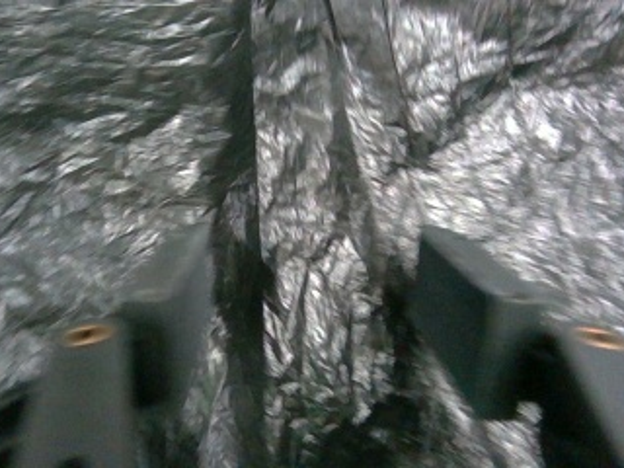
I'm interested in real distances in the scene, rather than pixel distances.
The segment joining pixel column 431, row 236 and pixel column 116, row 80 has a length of 0.108 m.
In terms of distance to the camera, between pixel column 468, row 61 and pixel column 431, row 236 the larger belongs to pixel column 468, row 61.
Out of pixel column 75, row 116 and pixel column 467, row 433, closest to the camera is pixel column 467, row 433.
